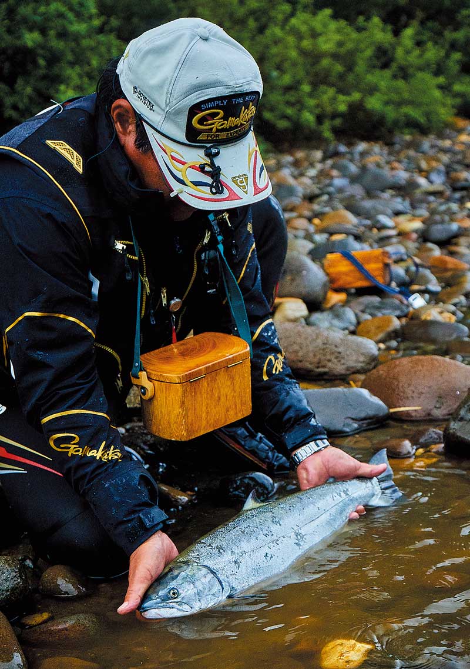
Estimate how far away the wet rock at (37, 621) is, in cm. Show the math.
Opposite edges: (20, 623), (51, 615)
Real size ~ 13.0 cm
Size in the image = sqrt((51 - 20)**2 + (623 - 615)**2) = 32 px
Focal length ~ 790 px
Depth = focal length * real size / size in the image = 790 * 13.0 / 32 = 320.9 cm
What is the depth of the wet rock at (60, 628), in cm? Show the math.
Opposite edges: (22, 640), (99, 622)
Real size ~ 30.3 cm
Size in the image = sqrt((99 - 22)**2 + (640 - 622)**2) = 79 px
Depth = focal length * real size / size in the image = 790 * 30.3 / 79 = 303.0 cm
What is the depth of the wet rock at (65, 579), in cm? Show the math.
Opposite edges: (40, 577), (91, 589)
Real size ~ 22.3 cm
Size in the image = sqrt((91 - 40)**2 + (589 - 577)**2) = 52 px
Depth = focal length * real size / size in the image = 790 * 22.3 / 52 = 338.8 cm
